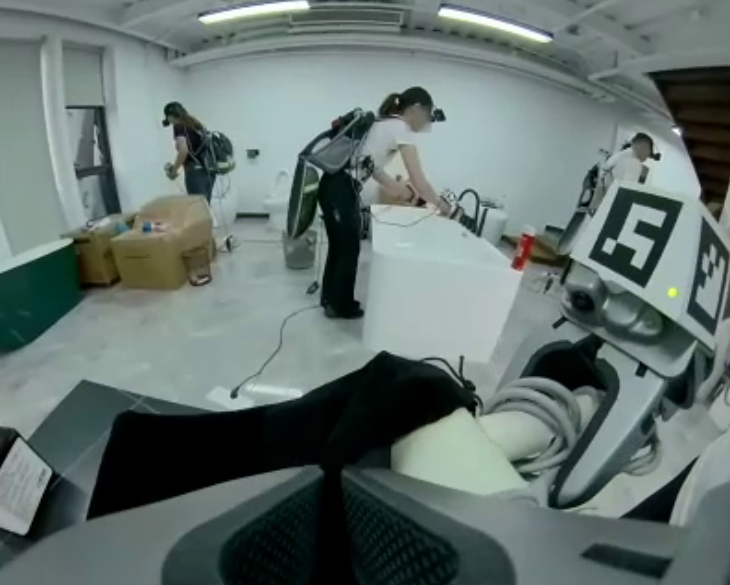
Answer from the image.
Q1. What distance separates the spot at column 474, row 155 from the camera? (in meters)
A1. about 3.756 meters

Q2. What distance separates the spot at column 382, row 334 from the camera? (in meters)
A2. about 1.496 meters

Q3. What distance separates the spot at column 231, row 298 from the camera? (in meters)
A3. about 1.932 meters

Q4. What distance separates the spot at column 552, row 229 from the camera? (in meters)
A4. about 4.087 meters

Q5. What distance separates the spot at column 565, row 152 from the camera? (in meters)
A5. about 3.601 meters

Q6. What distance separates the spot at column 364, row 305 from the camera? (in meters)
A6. about 1.980 meters

